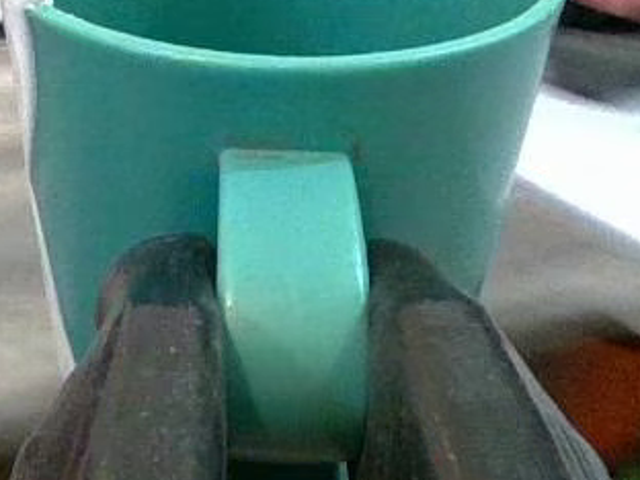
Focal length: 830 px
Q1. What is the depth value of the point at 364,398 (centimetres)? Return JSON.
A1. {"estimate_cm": 7.7}

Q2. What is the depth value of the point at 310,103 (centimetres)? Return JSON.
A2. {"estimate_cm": 9.0}

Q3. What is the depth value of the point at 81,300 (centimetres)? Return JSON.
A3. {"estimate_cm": 12.0}

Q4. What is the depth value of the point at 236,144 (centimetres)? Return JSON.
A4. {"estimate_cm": 9.4}

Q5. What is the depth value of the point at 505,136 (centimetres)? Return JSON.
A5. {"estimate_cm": 11.3}

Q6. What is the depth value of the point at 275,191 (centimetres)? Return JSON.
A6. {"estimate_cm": 8.9}

